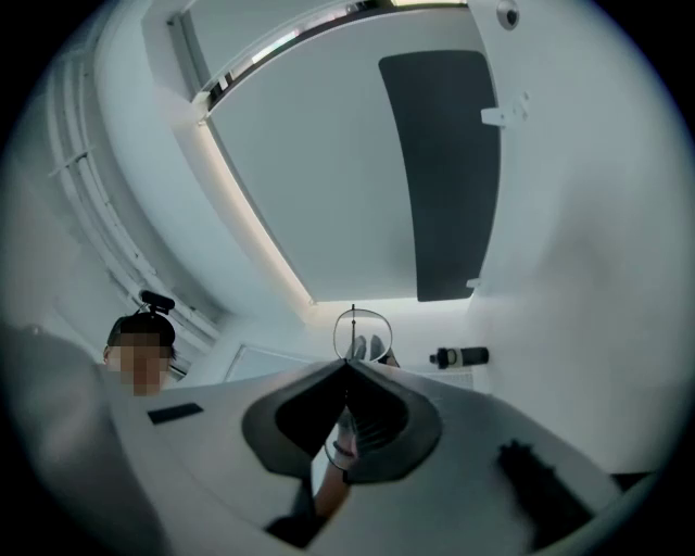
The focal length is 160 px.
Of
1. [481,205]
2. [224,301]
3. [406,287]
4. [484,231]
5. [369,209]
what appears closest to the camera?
[481,205]

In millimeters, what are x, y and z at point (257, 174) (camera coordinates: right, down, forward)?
(-390, -442, 581)

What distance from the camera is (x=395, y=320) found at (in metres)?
0.881

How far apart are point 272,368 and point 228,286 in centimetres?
68.3

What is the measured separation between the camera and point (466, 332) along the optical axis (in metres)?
0.676

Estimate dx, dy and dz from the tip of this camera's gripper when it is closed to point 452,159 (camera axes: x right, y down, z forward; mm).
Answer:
(244, -325, 184)

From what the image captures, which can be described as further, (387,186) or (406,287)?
(406,287)

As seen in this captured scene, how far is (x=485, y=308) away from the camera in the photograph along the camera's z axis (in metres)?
0.487

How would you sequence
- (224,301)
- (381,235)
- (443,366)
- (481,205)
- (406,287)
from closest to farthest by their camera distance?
(481,205) → (443,366) → (381,235) → (406,287) → (224,301)

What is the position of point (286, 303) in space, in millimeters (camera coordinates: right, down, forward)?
(-401, 167, 999)

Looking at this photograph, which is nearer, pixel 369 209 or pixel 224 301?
pixel 369 209

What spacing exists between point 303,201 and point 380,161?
34.8cm

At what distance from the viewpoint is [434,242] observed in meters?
0.462

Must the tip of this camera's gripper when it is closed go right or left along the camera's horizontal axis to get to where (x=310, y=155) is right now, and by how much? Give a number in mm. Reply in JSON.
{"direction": "left", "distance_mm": 133}

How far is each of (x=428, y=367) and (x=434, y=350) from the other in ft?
0.294

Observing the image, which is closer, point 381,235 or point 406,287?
point 381,235

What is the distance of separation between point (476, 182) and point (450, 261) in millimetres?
259

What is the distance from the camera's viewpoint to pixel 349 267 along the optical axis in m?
0.864

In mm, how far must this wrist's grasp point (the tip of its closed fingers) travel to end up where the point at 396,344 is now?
792

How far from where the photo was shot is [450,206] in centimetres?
37.4

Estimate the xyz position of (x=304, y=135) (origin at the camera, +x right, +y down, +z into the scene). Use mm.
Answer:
(-154, -493, 452)

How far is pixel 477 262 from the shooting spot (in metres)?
0.476

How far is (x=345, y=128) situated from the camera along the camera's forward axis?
1.378ft

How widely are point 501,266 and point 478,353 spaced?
12.38 inches

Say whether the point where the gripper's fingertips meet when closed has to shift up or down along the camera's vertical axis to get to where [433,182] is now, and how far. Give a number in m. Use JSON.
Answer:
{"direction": "up", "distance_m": 0.284}

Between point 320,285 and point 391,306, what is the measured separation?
0.456 m

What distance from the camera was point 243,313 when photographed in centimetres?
139.3
